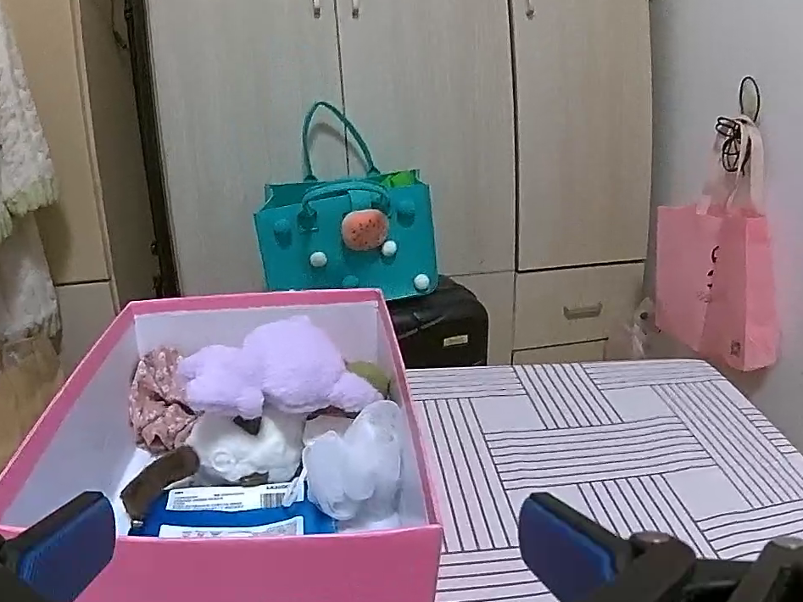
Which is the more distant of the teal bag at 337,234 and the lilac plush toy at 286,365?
the teal bag
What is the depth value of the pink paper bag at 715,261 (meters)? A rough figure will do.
about 0.95 m
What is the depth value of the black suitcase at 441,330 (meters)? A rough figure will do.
about 1.09 m
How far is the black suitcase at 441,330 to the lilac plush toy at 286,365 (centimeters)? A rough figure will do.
about 74 cm
